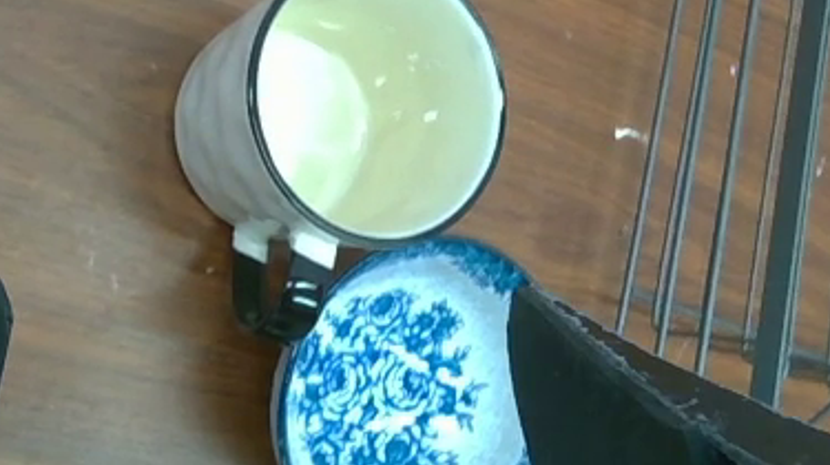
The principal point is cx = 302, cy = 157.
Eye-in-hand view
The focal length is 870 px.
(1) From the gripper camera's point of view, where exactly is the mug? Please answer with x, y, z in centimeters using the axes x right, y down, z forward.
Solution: (1.5, -1.5, 34.0)
